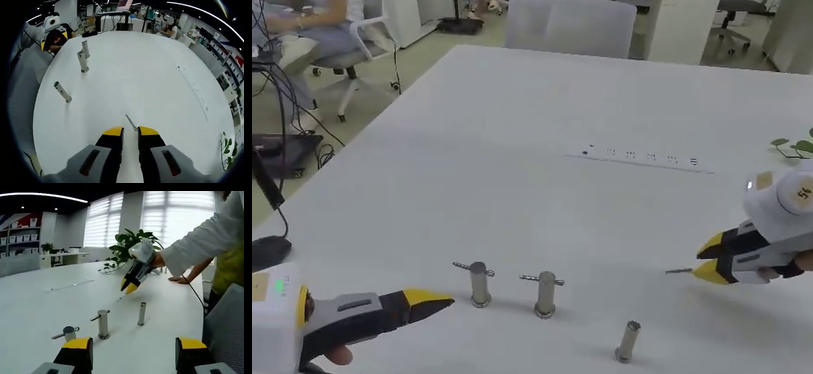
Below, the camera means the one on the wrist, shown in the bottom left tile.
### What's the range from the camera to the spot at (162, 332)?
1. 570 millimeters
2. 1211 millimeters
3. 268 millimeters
3.

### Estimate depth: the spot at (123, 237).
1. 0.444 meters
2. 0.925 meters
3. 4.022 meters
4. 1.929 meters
2.

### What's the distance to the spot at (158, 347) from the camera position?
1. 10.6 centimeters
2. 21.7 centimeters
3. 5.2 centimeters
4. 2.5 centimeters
2.

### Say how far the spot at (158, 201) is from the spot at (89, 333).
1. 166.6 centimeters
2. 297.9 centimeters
2.

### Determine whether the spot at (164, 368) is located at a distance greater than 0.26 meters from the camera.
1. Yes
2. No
2.

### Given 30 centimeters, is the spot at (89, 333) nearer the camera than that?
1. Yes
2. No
1.

